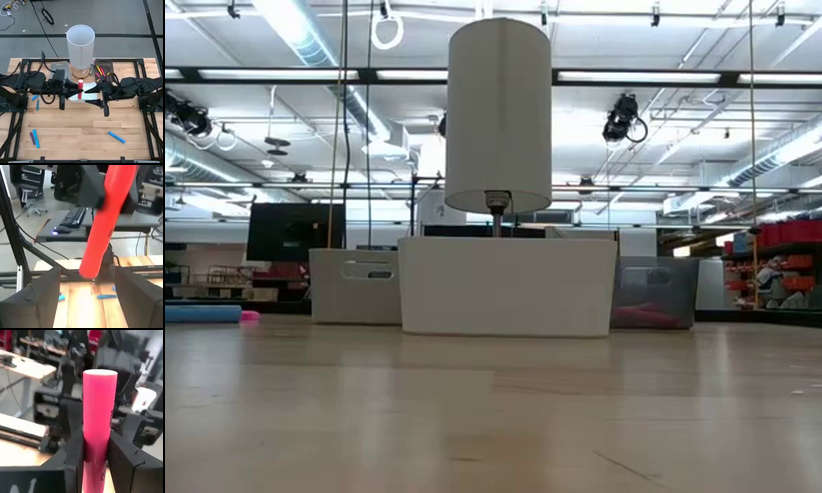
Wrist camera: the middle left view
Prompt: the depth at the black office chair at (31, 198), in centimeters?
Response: The black office chair at (31, 198) sits about 551.6 centimeters away.

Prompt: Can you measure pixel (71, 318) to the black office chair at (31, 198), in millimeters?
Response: Around 5737 millimeters.

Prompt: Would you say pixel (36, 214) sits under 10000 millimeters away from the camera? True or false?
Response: True.

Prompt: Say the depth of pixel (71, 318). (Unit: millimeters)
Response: Pixel (71, 318) sits about 524 millimeters away.

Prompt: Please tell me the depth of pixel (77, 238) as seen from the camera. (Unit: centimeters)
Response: It's 100.1 centimeters away.

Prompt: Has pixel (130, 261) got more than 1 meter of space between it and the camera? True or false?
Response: False.

